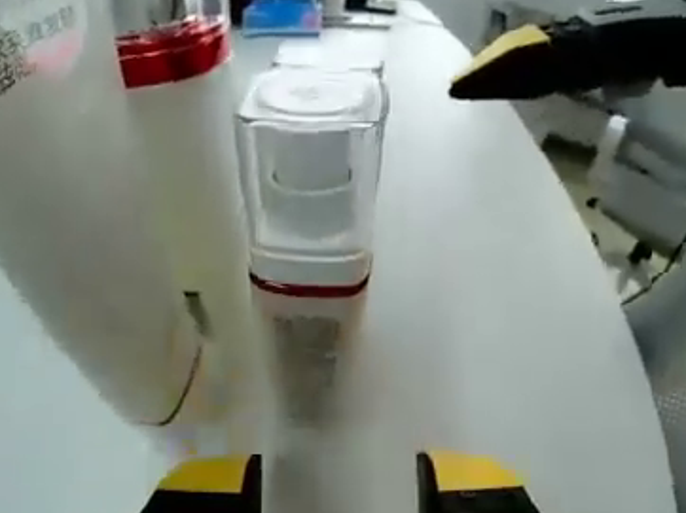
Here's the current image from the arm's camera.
proximity winner the surface at (343, 455) vs the surface at (647, 233):
The surface at (343, 455).
camera depth of the surface at (582, 506):
11.9cm.
camera depth of the surface at (571, 23):
12.5cm.
the surface at (541, 224) z-depth:
25.6cm.
the surface at (182, 86) observed depth:
8.7cm.
viewer distance to the surface at (446, 351):
17.5cm.
